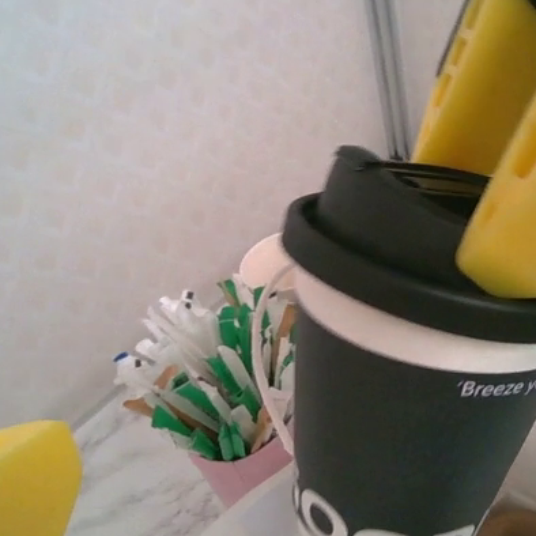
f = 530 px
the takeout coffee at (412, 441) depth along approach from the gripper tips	1 inch
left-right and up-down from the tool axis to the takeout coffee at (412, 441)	0.016 m to the right, then 0.024 m down
